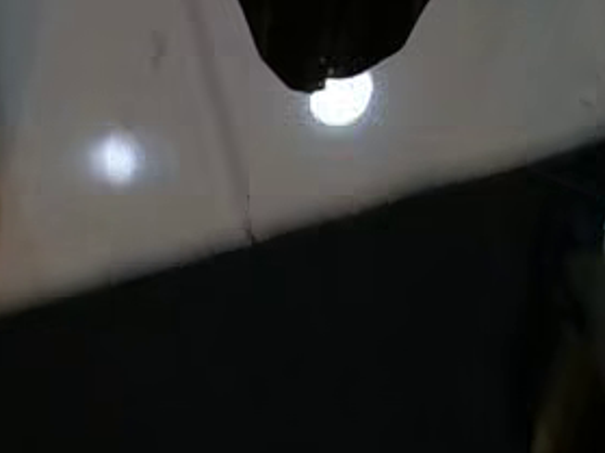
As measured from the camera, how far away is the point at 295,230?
2.228 ft

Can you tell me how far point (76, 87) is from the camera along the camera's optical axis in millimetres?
747

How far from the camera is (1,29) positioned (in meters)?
0.77

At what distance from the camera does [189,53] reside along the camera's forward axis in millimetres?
747

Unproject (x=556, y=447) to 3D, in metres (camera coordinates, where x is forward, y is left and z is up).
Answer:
(0.599, -0.170, -0.148)

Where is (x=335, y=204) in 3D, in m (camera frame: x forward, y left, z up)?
(0.695, -0.026, 0.019)

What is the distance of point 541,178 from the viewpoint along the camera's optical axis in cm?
67.7

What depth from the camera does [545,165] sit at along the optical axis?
2.243 ft

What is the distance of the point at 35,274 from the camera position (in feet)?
2.34

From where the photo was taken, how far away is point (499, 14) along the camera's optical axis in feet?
2.45

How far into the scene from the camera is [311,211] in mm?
696

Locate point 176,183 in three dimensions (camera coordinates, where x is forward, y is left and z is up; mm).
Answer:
(714, 105, 37)
